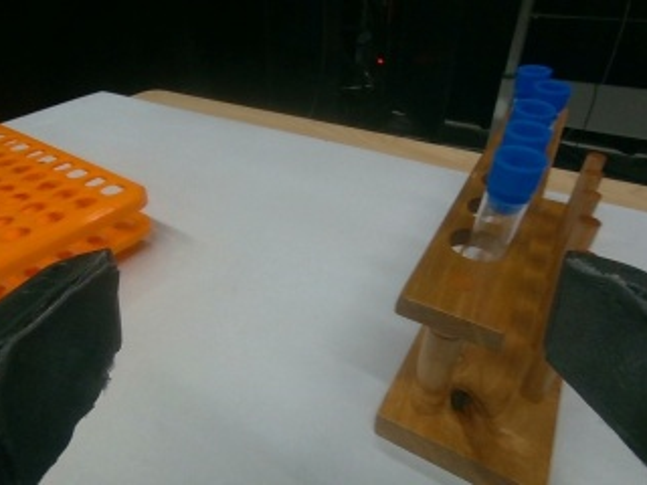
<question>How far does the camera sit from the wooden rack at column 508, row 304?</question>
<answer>I'd estimate 15.1 cm.</answer>
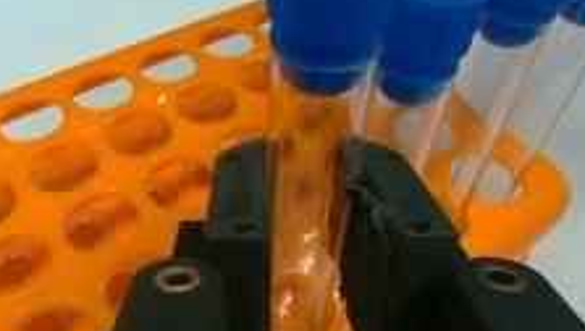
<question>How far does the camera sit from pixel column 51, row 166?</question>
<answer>I'd estimate 14.9 cm.</answer>
